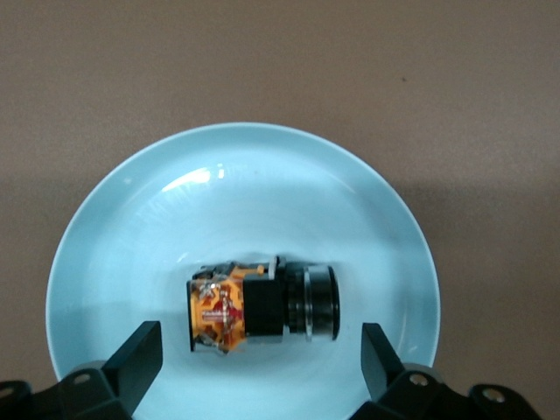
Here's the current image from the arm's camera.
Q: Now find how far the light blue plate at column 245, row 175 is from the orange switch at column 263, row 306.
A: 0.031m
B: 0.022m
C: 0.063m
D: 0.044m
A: C
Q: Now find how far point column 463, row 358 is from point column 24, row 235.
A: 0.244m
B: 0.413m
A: A
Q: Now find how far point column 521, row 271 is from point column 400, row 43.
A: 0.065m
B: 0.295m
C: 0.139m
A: C
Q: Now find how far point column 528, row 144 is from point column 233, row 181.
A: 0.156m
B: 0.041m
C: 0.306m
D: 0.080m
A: A
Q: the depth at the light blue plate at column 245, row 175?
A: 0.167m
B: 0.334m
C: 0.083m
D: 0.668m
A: A
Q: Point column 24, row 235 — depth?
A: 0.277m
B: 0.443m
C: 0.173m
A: C
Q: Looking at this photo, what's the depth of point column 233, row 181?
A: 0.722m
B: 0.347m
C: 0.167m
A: C
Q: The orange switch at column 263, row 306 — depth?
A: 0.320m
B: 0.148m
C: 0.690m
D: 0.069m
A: B
